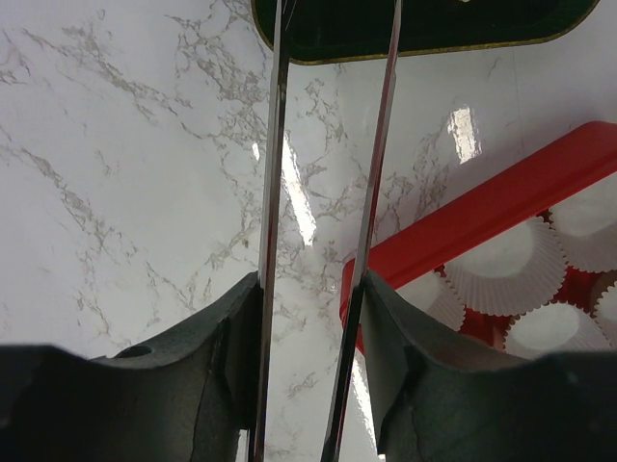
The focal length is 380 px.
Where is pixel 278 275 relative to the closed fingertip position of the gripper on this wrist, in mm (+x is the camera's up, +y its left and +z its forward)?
(-15, 27, 148)

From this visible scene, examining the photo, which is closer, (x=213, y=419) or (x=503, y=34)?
(x=213, y=419)

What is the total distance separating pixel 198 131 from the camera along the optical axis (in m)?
0.260

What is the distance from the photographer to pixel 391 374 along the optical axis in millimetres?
92

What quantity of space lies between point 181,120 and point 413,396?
0.242 metres

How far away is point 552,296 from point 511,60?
0.495 ft

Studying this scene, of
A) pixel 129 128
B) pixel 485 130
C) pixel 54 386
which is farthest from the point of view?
pixel 129 128

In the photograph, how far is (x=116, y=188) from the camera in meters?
0.283

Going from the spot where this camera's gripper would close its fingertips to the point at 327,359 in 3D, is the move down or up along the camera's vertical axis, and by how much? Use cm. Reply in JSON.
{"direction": "down", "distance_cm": 8.9}

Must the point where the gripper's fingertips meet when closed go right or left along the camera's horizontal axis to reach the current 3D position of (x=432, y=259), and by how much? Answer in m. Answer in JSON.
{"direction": "right", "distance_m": 0.069}

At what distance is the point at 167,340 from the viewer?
0.083 meters

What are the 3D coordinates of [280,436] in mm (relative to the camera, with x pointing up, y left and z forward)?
(-198, 33, 366)

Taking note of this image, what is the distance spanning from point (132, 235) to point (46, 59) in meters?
0.133

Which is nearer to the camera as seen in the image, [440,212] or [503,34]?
[503,34]

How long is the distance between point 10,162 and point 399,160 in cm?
29.0

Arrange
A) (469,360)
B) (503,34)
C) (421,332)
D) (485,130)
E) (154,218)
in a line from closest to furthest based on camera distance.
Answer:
(469,360), (421,332), (503,34), (485,130), (154,218)

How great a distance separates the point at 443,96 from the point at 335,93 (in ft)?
0.221

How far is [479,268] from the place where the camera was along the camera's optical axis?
0.830 ft

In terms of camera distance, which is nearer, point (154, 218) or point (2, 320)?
point (154, 218)

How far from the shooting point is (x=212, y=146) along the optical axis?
263mm

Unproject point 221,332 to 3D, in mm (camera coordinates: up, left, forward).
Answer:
(-23, 22, 88)

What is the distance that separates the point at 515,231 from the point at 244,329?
20.3 cm

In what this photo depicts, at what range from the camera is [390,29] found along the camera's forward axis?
8.68 inches

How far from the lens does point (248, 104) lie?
0.819ft

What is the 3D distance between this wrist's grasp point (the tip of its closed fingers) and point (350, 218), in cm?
12.9

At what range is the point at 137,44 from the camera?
0.243 metres

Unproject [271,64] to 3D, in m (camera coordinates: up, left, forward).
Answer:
(0.107, 0.027, 0.239)
